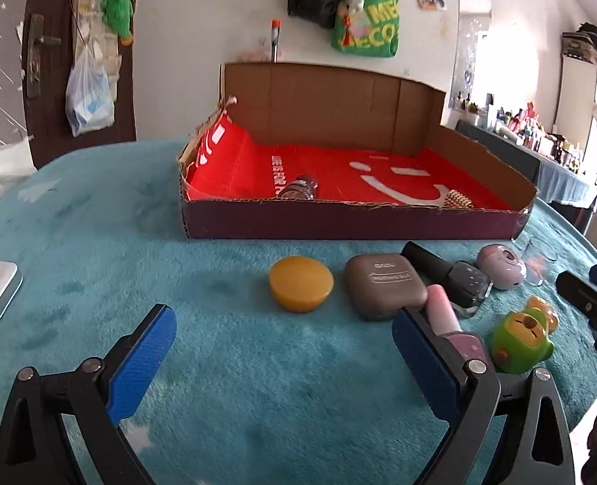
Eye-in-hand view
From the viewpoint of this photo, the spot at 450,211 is 0.198 meters away.
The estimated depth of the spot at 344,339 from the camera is 0.142 meters.
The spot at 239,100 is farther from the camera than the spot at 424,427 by 0.265 meters.
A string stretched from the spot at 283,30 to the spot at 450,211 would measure 1.251 meters.
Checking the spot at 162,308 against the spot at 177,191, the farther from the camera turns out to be the spot at 177,191.
